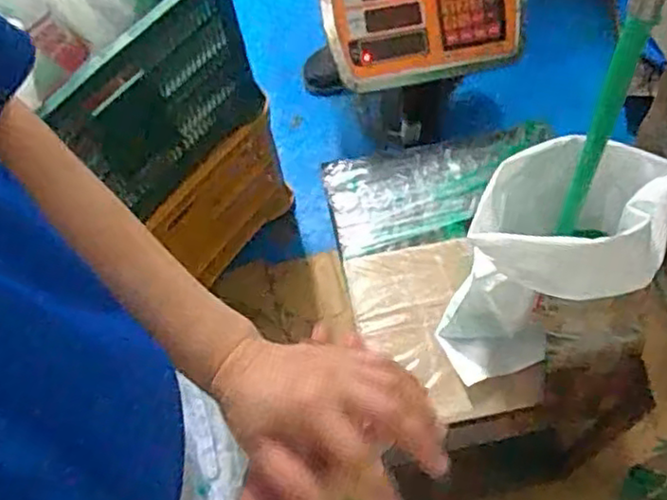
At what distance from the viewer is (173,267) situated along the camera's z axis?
424mm

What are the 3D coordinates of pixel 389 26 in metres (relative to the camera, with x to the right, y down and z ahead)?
(0.070, -0.262, 0.808)

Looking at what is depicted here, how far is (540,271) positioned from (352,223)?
1.070ft

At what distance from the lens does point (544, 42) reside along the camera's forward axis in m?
1.421

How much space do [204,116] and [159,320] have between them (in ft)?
2.409

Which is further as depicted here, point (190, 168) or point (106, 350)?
point (190, 168)

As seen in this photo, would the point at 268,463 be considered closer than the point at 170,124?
Yes

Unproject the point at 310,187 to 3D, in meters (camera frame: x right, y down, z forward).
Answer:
(-0.046, -0.134, 1.475)

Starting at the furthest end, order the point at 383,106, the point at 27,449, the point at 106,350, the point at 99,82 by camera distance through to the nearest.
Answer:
the point at 383,106 → the point at 99,82 → the point at 106,350 → the point at 27,449

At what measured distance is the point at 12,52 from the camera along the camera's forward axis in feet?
1.147

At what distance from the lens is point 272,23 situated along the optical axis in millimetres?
1641

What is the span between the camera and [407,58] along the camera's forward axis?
813mm

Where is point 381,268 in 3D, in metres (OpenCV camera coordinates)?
(0.059, 0.023, 0.797)

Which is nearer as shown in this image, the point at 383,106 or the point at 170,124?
the point at 170,124

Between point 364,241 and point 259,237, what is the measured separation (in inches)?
25.79

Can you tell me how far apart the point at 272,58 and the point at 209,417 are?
122.0cm

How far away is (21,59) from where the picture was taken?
352 mm

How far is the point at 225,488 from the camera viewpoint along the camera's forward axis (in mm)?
524

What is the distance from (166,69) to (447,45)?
41.4 centimetres

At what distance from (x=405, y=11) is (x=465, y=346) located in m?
0.402

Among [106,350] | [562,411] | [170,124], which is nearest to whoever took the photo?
[106,350]

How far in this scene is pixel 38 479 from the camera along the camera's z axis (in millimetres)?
262

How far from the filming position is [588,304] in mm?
567
